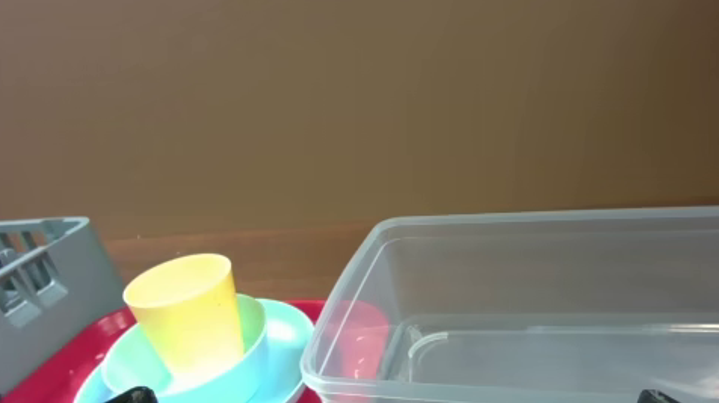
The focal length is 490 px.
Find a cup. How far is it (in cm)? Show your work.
Pixel: (180, 296)
Opposite edges: (149, 340), (234, 294)
Apparent size = √((234 - 149)² + (340 - 294)²) = 97 px
Actual size ≈ 6.6 cm
Distance from the camera = focal length · actual size / apparent size = 490 · 6.6 / 97 = 33.3 cm
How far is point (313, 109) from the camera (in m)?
0.59
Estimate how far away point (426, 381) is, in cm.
35.8
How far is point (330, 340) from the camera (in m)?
0.27
